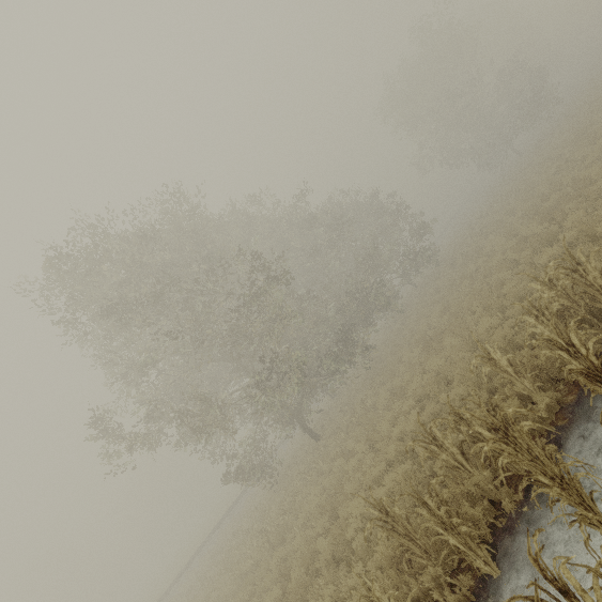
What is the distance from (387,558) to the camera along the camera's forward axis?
616 cm

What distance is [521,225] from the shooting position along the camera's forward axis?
55.8ft

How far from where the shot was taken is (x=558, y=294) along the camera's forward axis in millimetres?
6303

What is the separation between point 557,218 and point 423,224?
54.6 feet

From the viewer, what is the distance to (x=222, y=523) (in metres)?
28.0

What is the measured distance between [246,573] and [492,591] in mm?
12870

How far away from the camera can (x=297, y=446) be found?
25.5m

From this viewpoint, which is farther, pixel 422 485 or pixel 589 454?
pixel 422 485

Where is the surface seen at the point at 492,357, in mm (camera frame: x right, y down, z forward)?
(3741, 1116, 6546)

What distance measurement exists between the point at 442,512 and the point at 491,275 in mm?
12549

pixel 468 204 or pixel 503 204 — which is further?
pixel 468 204

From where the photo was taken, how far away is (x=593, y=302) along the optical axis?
21.8ft

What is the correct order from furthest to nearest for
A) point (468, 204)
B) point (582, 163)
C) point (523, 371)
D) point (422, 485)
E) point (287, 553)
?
point (468, 204), point (582, 163), point (287, 553), point (422, 485), point (523, 371)

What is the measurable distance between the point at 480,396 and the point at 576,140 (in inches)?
740

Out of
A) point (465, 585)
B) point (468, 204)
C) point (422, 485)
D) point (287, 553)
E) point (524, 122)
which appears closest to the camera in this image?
point (465, 585)

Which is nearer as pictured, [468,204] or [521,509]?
[521,509]

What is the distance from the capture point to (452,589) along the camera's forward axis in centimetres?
508

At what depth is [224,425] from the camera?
16920mm

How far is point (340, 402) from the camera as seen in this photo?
21.9 m
